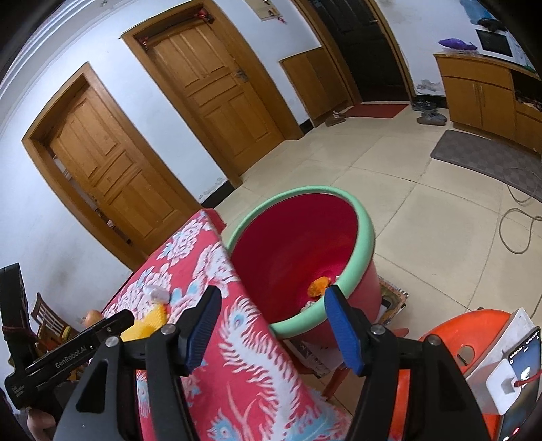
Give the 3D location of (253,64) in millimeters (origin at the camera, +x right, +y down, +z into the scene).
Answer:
(-180, -1701, 1550)

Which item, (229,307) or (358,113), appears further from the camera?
(358,113)

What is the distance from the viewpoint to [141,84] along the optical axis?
45.23 inches

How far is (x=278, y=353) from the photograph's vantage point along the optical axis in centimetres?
16.8

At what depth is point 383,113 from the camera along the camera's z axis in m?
1.615

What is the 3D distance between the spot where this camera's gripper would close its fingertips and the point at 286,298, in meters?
0.341

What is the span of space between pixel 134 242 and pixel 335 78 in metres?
3.035

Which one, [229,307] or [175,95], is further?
[175,95]

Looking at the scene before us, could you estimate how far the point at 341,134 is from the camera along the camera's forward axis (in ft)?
5.540

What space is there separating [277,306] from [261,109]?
7.344ft

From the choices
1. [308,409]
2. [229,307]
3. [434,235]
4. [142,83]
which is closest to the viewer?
[308,409]

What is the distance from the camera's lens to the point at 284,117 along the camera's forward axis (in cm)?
198.5

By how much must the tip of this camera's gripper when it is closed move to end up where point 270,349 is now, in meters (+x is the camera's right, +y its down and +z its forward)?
(-0.002, 0.069, 0.044)

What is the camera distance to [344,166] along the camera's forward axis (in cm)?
130.2

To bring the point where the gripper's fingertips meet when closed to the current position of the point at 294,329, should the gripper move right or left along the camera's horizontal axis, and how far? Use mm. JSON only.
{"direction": "right", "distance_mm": 22}

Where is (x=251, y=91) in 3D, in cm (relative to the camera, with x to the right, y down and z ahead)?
(-22.3, -158.0, 186.7)

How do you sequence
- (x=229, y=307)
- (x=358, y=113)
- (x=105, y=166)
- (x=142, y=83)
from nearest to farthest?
1. (x=229, y=307)
2. (x=142, y=83)
3. (x=105, y=166)
4. (x=358, y=113)

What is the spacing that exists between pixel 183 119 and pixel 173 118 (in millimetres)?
94

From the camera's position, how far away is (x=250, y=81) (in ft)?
5.899

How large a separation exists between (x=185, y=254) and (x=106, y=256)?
1.833 m

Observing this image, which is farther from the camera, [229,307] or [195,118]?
[195,118]

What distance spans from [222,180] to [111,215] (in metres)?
1.271

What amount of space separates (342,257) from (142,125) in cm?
180.8

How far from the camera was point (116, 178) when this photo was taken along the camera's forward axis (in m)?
1.575

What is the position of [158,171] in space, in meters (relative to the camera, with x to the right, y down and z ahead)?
(-0.993, -0.567, 1.576)

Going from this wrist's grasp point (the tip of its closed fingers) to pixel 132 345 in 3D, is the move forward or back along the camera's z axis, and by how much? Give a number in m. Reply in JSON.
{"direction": "back", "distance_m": 0.064}

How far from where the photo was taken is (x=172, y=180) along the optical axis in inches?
65.22
